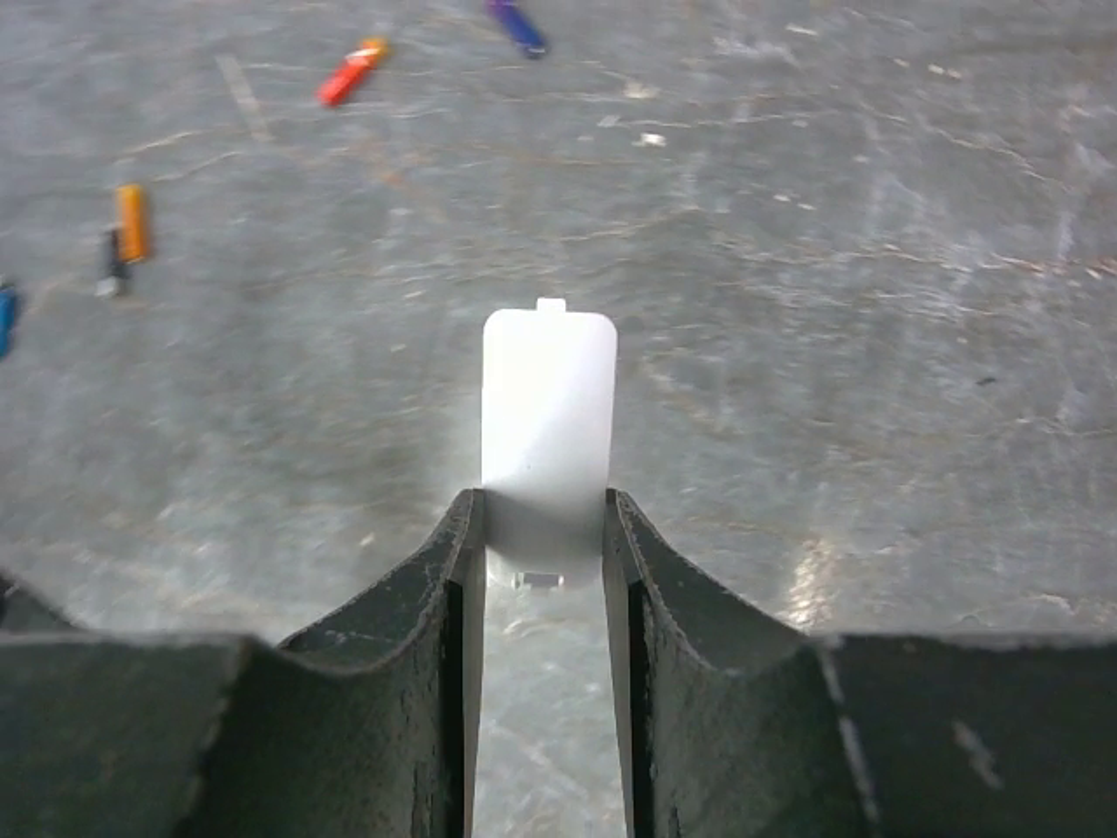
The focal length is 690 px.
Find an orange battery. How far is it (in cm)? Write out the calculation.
Location: (358, 61)
Edge pixels: (321, 102), (382, 39)
Span in the image = sqrt((382 - 321)**2 + (102 - 39)**2) = 88 px
Real span ~ 4.4 cm
Distance from the camera = focal length * real span / span in the image = 690 * 4.4 / 88 = 34.5 cm
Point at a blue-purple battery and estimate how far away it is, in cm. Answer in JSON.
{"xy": [526, 34], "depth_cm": 32.0}
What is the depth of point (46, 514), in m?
0.402
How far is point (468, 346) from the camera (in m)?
0.329
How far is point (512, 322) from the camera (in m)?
0.135
